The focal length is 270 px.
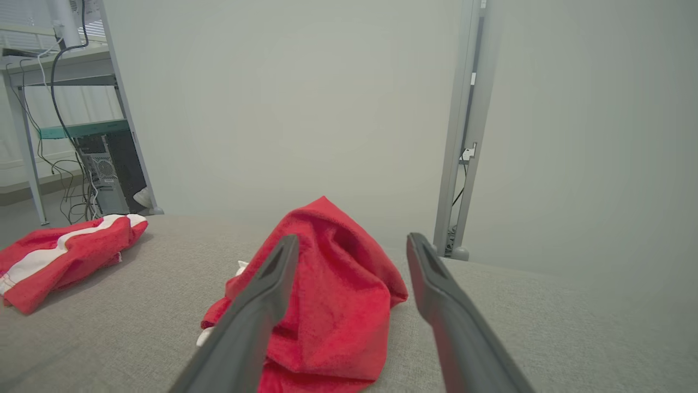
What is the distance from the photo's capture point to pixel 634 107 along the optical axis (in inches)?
18.18

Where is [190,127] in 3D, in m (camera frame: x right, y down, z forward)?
(-0.470, -0.263, 0.792)

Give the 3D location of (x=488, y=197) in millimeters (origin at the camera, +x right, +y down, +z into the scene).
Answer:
(311, -44, 601)

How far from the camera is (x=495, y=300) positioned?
1.000 ft

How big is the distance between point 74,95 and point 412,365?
2411mm

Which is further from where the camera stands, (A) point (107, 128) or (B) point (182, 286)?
(A) point (107, 128)

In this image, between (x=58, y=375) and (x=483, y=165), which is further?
(x=483, y=165)

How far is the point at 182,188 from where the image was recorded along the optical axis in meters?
0.886

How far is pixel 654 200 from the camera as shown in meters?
0.494

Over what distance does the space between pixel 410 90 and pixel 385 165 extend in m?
0.170

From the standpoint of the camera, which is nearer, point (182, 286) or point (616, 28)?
point (182, 286)

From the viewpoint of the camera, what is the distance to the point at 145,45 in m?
0.742

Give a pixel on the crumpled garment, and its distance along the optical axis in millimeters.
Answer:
(337, 295), 208 millimeters

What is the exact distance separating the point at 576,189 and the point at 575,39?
0.911ft

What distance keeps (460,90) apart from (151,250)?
63.8cm

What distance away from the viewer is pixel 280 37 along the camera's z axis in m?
0.627

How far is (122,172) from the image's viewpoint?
1.348m

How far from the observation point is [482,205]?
61.2cm
